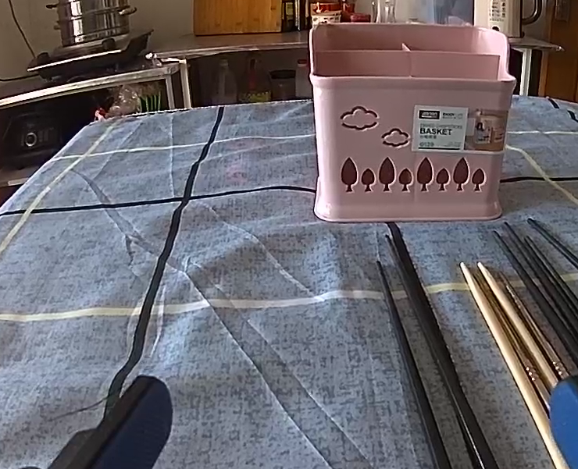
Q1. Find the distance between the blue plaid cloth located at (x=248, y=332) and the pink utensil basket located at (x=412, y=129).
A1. About 0.180 meters.

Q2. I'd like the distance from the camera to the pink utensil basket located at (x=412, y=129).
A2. About 0.324 meters.

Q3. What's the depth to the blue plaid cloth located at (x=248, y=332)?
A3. About 0.253 meters.

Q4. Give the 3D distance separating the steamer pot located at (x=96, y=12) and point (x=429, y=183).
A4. About 1.316 meters.

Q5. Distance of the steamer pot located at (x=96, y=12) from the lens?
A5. About 1.264 meters.

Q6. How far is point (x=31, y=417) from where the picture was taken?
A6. About 0.203 meters.

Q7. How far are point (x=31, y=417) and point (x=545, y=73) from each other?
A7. About 1.619 meters.

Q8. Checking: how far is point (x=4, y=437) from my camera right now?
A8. About 0.191 meters.

